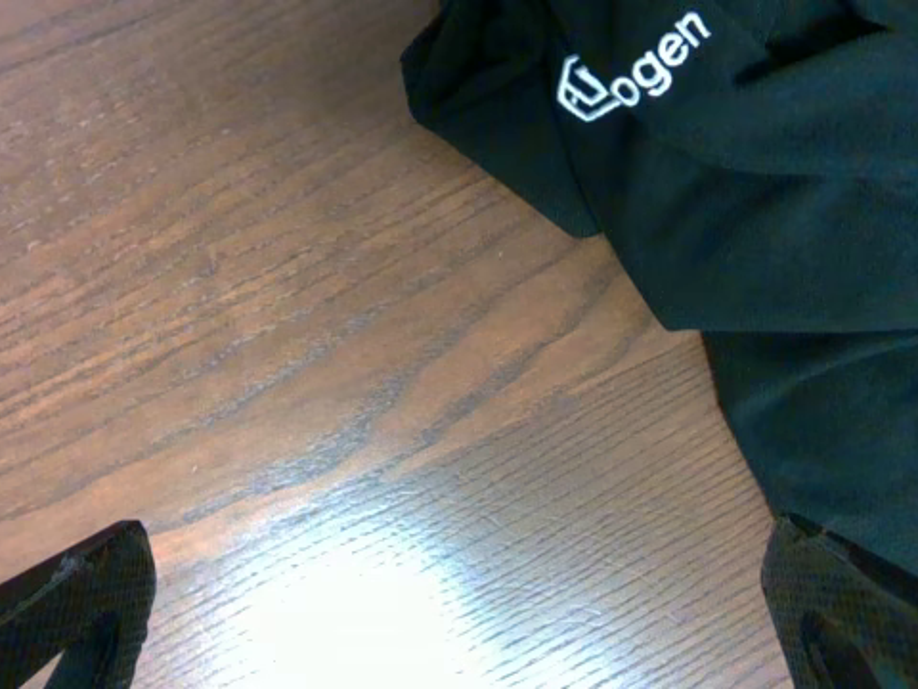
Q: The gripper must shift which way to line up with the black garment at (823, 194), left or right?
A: Hmm, right.
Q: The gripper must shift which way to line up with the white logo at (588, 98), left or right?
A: Hmm, right.
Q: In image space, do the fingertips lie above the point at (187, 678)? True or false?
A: True.
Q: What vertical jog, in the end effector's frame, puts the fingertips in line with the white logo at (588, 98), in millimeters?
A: The gripper's vertical error to the white logo at (588, 98), expressed in its own frame, is 60 millimeters up.
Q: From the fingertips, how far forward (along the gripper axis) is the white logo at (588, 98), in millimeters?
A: About 144 millimeters.
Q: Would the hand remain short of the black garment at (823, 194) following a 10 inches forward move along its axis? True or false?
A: false
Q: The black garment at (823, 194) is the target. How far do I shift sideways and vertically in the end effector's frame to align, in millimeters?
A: Move the gripper 123 millimeters right and 30 millimeters up.
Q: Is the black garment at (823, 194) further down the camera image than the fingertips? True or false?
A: False.
